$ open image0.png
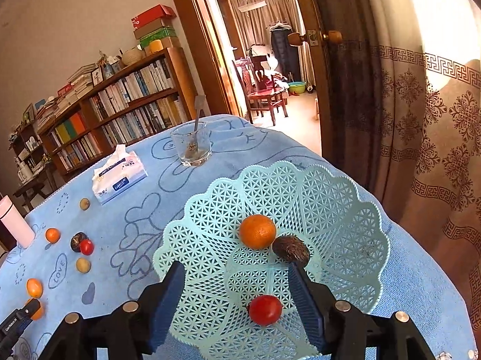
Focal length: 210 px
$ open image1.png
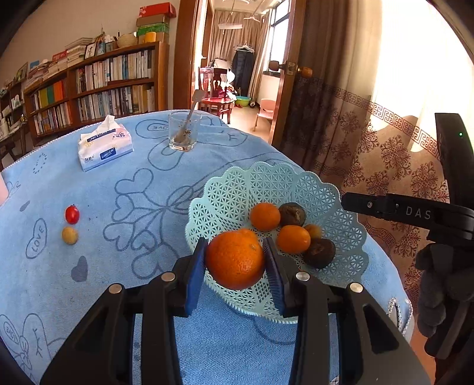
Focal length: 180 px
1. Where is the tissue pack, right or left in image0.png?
left
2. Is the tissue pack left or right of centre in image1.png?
left
